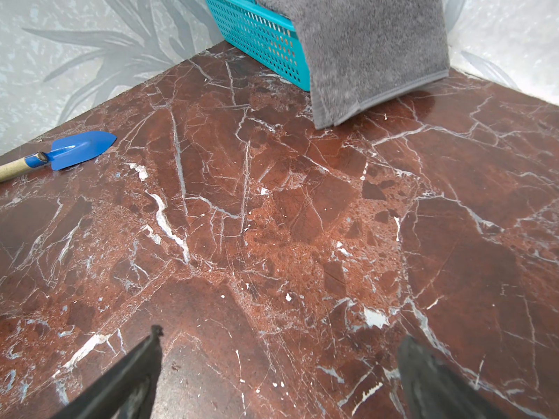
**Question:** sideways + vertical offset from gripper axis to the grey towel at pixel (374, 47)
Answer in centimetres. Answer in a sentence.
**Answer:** Aligning the claw with the grey towel at pixel (374, 47) in the end effector's frame takes 12.9 centimetres to the right and 12.6 centimetres up.

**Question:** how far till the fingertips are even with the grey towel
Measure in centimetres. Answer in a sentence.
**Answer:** Along where the gripper points, the separation between its tips and the grey towel is 29.1 centimetres.

